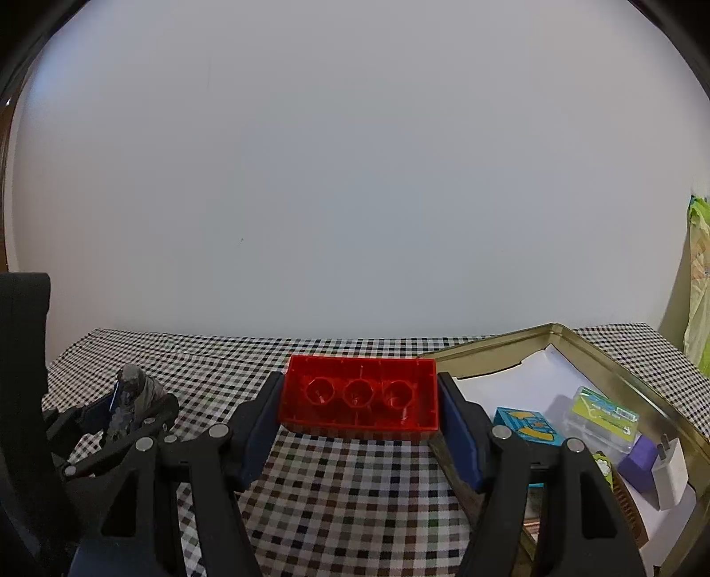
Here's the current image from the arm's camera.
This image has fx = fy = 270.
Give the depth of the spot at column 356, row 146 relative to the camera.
27cm
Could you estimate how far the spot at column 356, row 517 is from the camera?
15cm
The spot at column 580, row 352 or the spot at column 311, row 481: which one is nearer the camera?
The spot at column 311, row 481
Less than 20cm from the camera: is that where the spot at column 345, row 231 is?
Nope
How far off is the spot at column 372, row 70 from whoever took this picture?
23cm
